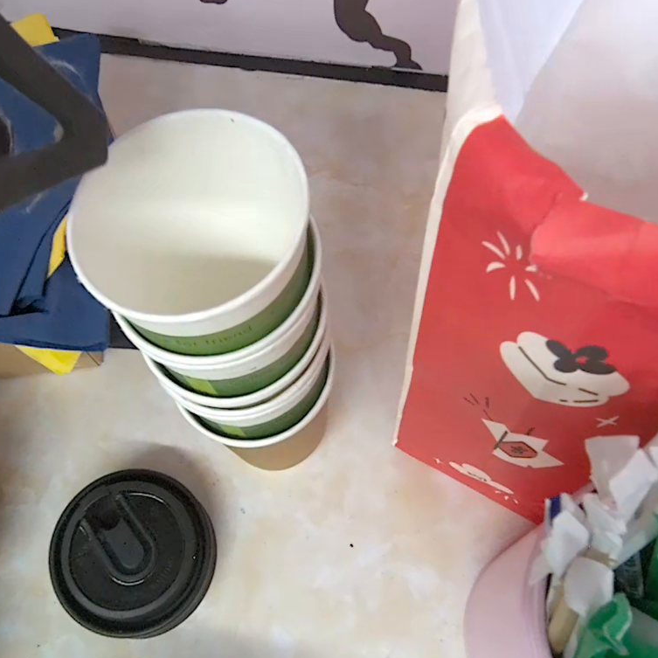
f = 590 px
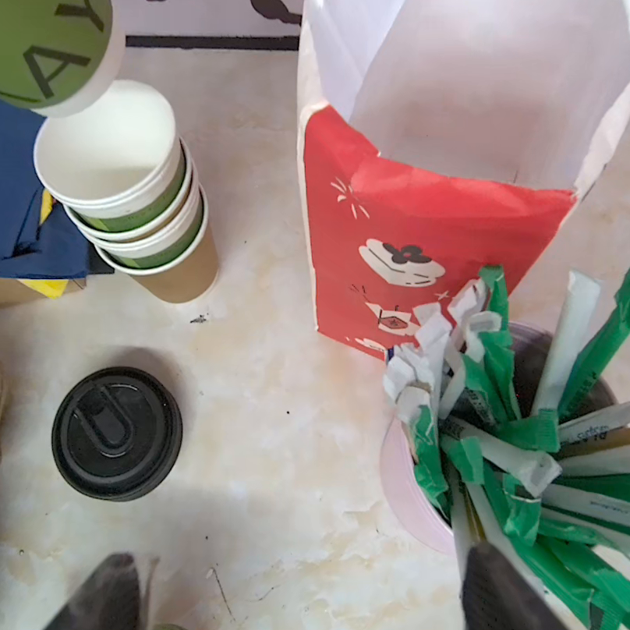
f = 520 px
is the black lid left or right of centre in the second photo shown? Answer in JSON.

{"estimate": "left"}

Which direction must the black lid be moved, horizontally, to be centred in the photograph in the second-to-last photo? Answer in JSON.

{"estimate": "right"}

